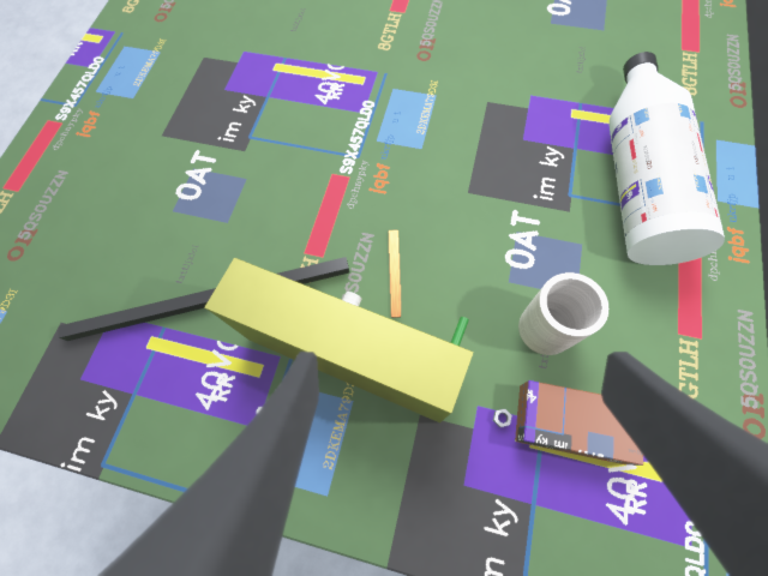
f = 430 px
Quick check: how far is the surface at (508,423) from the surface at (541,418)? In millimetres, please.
31
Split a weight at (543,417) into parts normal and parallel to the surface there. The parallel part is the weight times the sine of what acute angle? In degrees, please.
0
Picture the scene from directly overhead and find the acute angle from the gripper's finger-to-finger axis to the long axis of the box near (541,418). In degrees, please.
11
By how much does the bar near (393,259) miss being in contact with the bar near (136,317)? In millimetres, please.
39
